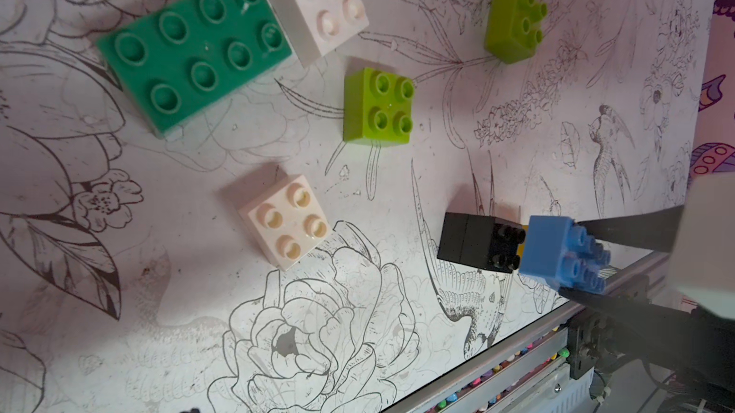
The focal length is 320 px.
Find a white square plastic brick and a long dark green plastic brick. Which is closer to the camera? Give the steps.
White square plastic brick: pixel (284, 222), depth ≈ 14.2 cm
Long dark green plastic brick: pixel (194, 57), depth ≈ 11.8 cm
Comparison: 11.8 < 14.2
Answer: long dark green plastic brick
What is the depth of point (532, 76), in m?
0.251
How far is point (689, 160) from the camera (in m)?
0.475
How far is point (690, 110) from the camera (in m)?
0.441
